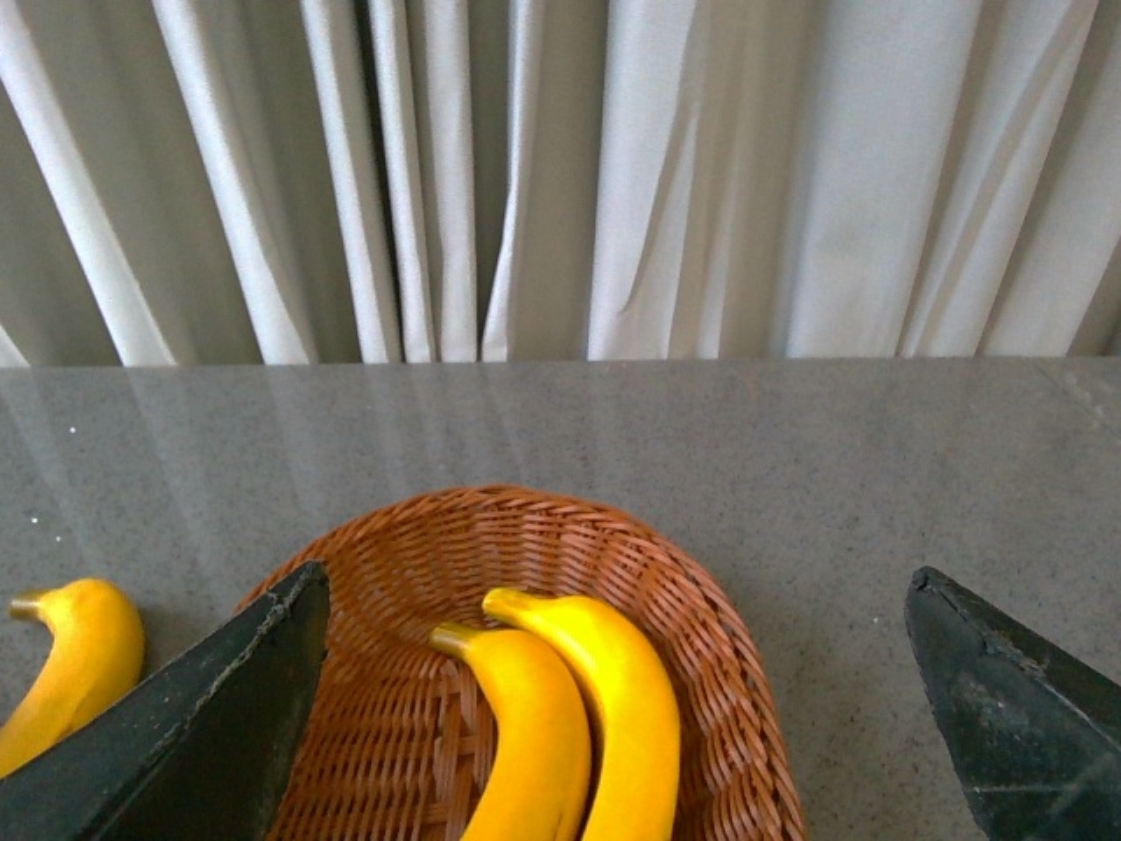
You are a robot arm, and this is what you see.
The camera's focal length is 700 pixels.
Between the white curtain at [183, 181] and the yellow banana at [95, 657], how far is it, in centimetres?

44.0 centimeters

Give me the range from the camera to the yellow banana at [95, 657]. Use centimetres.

33.7 centimeters

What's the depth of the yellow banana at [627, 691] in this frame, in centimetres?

29.7 centimeters

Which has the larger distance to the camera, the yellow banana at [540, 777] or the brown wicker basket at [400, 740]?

the brown wicker basket

